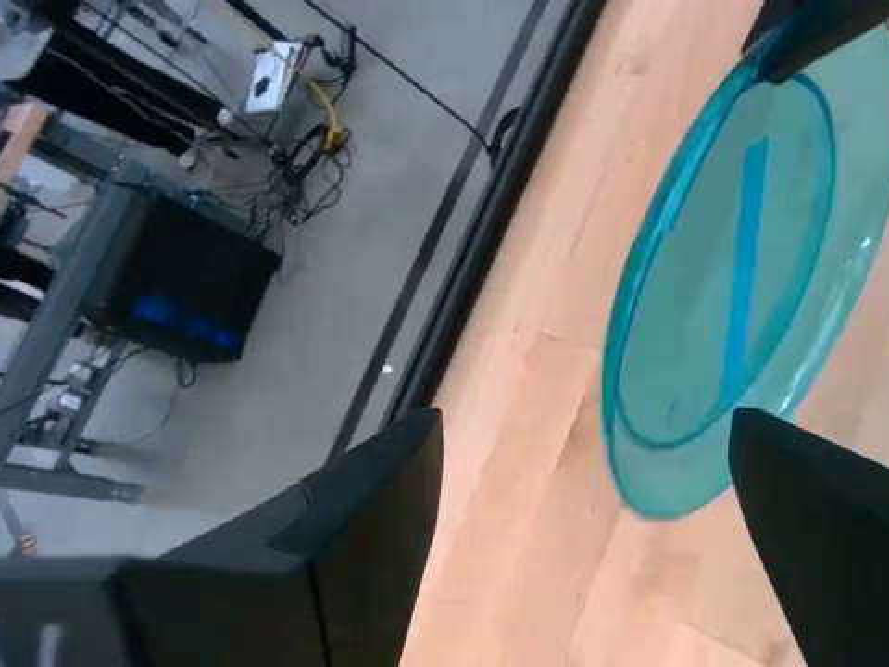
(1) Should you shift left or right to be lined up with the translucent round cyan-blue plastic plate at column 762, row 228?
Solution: right
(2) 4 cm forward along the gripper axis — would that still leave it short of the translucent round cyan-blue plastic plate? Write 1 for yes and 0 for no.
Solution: 1
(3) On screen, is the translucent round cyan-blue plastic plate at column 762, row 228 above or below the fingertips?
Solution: above
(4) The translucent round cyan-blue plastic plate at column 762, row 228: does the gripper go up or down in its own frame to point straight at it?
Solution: up
